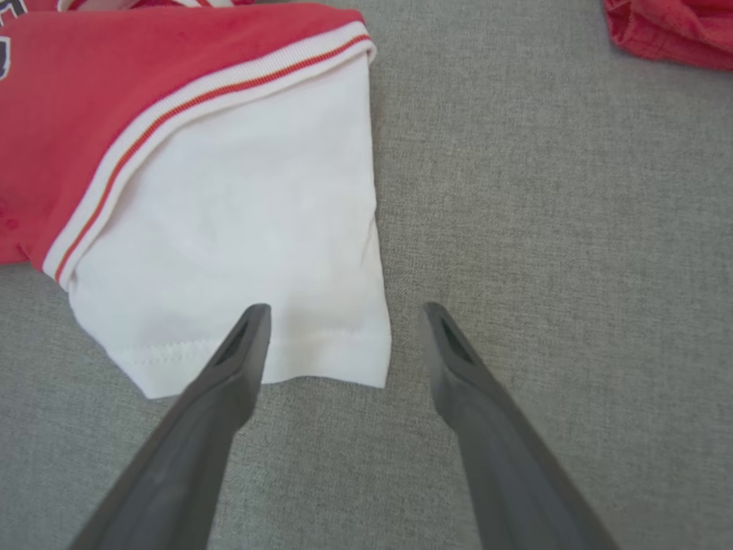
Tell me the depth offset from the point at (x=593, y=432) to the point at (x=474, y=172). Use inches.
Along the viewing axis, the point at (x=474, y=172) lies beyond the point at (x=593, y=432) by 1.1 inches.

For this image, is the camera closer to the white sleeve near (x=235, y=230) or not, when compared with the point at (x=179, y=523)? Answer yes or no.
no

How far from the camera would you say the point at (x=592, y=127) is, in inches?
The camera sees the point at (x=592, y=127) at a depth of 5.8 inches.

Give me the range from the camera to the point at (x=513, y=179). Use inches.
From the viewpoint of this photo, the point at (x=513, y=179) is 5.6 inches away.

Report the depth value at the point at (x=537, y=37). Use inches.
The photo places the point at (x=537, y=37) at a depth of 6.5 inches.

the depth at the point at (x=299, y=279), in inches?
Measured from the camera, the point at (x=299, y=279) is 5.2 inches away.

